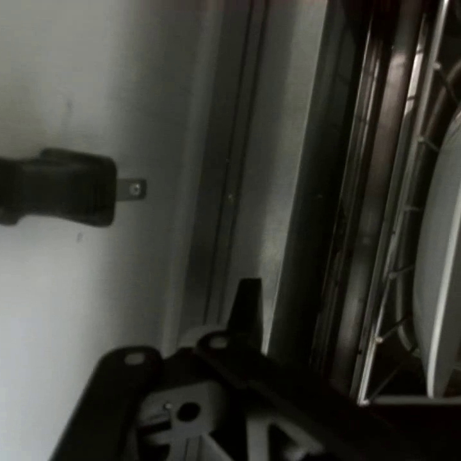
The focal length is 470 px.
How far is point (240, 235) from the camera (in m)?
0.19
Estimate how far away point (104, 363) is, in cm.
10.2
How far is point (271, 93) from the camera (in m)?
0.18
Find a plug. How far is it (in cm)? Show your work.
Position in the image: (48, 186)
Opposite edges: (2, 224), (3, 157)
Apparent size = sqrt((3 - 2)^2 + (224 - 157)^2) = 67 px
Physical size: about 1.4 cm
Depth = focal length * physical size / apparent size = 470 * 1.4 / 67 = 9.8 cm
